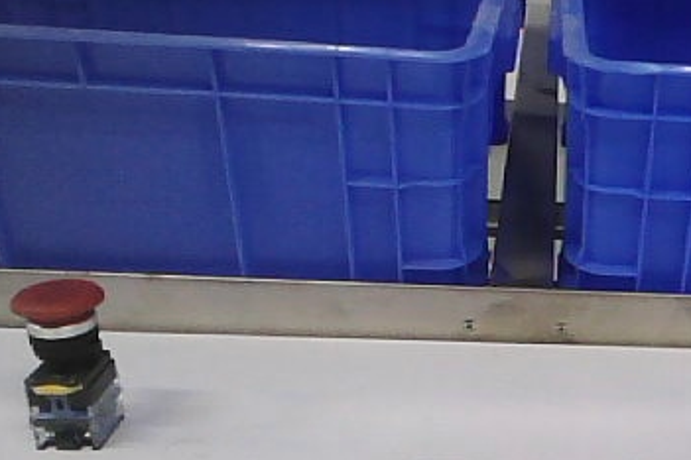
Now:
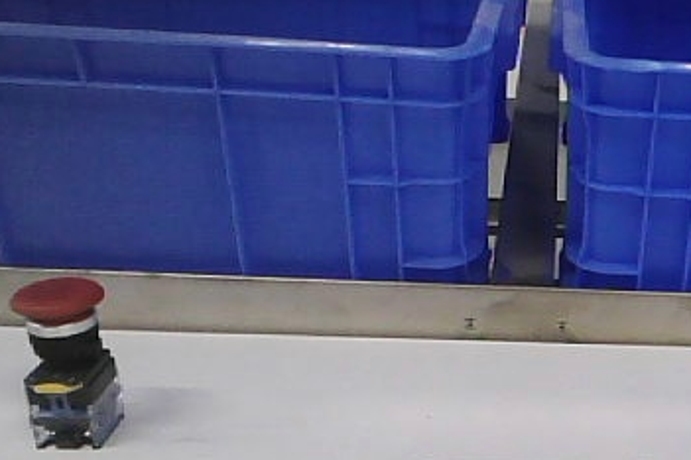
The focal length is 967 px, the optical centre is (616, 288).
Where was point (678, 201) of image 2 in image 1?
[676, 203]
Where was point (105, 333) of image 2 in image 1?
[105, 334]
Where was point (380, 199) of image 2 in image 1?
[380, 201]
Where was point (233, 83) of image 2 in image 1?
[232, 85]
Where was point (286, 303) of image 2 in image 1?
[285, 305]
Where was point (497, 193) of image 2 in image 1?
[496, 195]
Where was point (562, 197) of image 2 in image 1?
[561, 199]
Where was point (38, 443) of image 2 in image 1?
[38, 444]
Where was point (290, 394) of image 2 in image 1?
[289, 395]
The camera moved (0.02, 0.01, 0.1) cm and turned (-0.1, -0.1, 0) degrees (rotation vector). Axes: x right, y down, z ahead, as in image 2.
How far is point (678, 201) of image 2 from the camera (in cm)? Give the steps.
Match in image 1: (676, 203)
Lens distortion: small
With the camera's turn undone = (676, 203) rotated by (0.1, 0.1, 0) degrees = (678, 201)
Parallax in x = 678 − 678 = 0 px, too small to triangulate
Depth ≈ 57.7 cm
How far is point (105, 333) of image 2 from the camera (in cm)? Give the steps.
Match in image 1: (105, 334)
Lens distortion: small
With the camera's turn undone = (105, 334) rotated by (0.1, 0.1, 0) degrees = (107, 332)
Parallax in x = 107 − 105 = 2 px, too small to triangulate
Depth ≈ 58.3 cm
